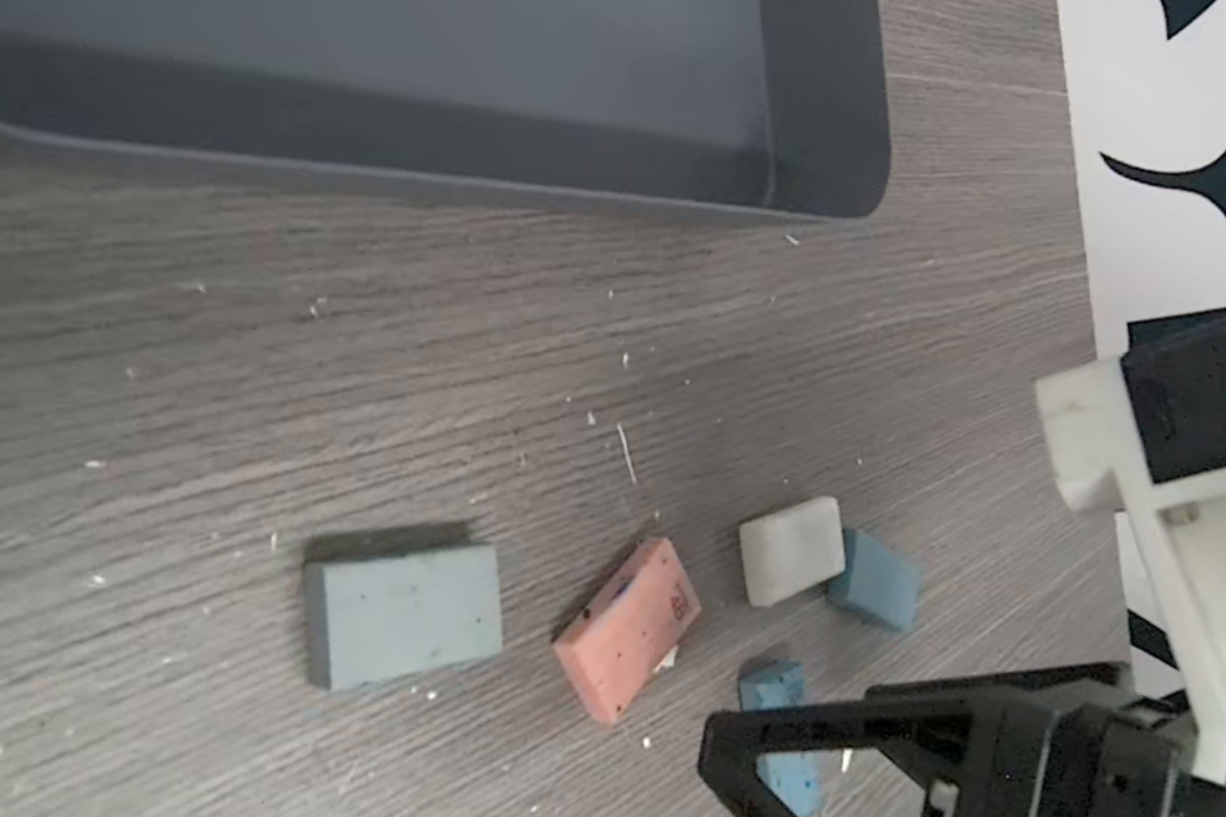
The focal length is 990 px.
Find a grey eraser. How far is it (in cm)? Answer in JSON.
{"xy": [400, 616], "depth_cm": 21.5}
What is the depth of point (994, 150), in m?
0.480
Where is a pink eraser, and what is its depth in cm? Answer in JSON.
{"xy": [625, 631], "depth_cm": 26.5}
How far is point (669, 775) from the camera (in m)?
0.290
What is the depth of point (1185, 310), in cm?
59.1
